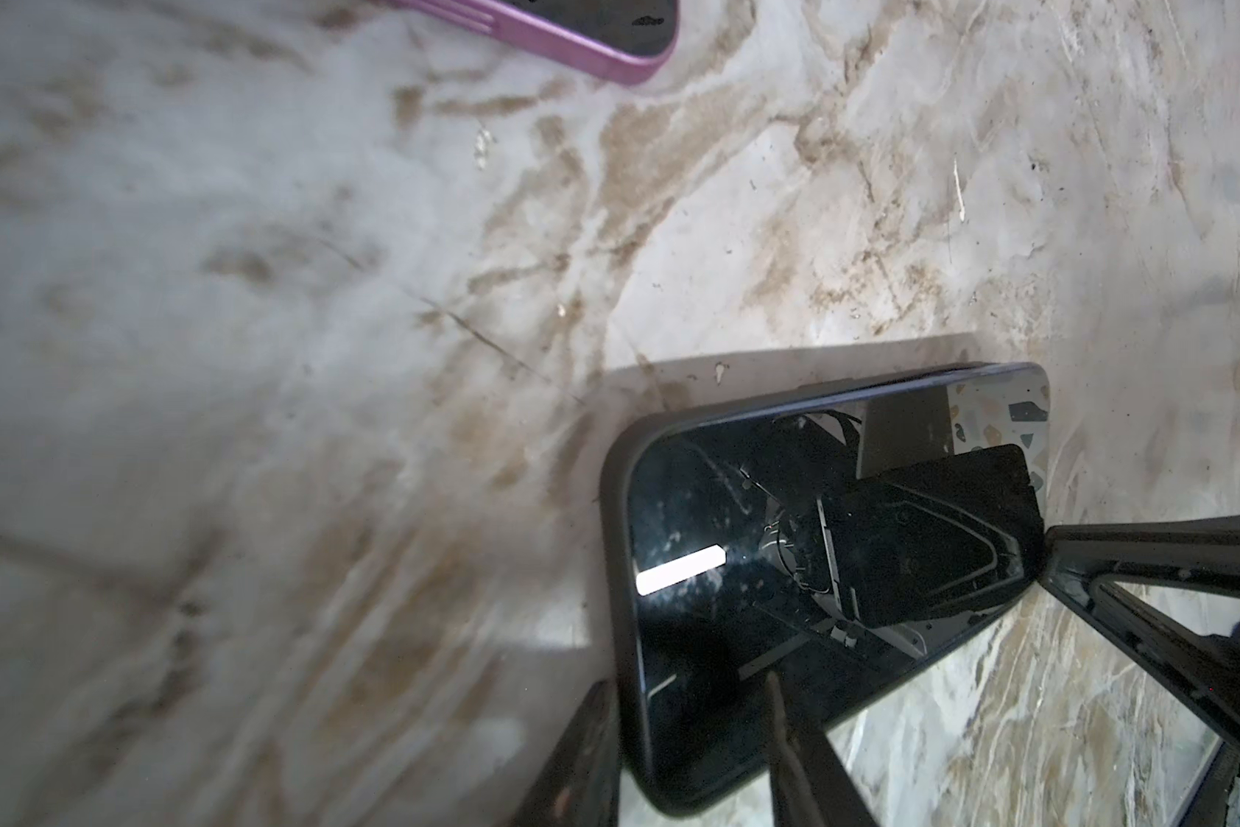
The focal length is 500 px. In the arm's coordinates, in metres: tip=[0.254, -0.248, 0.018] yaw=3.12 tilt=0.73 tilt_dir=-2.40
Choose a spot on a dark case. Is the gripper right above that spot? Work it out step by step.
Dark case: pixel (618, 577)
Going straight down, the gripper lands at: (689, 715)
Gap right in the picture ≈ -0.013 m
Gap up in the picture ≈ 0.026 m
Picture right, in the arm's axes = (cos(yaw), sin(yaw)) = (cos(3.12), sin(3.12)) = (-1.000, 0.022)
Picture up, in the arm's axes = (-sin(yaw), cos(yaw)) = (-0.022, -1.000)
Move = gap right * picture right + gap up * picture up = -0.013 * (-1.000, 0.022) + 0.026 * (-0.022, -1.000) = (0.012, -0.026) m
Goal = tip + move = (0.254, -0.248) + (0.012, -0.026) = (0.266, -0.274) m
Distance to move = sqrt(0.012^2 + (-0.026)^2) = 0.029 m
Lined up (within 0.02 m)? 0.029 >= 0.02, so no
